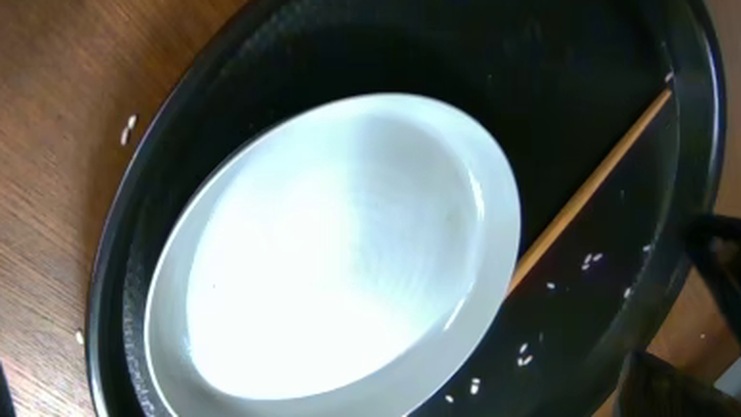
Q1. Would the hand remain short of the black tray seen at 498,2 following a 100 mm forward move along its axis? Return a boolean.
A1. true

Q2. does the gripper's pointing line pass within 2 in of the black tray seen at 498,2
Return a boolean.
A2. false

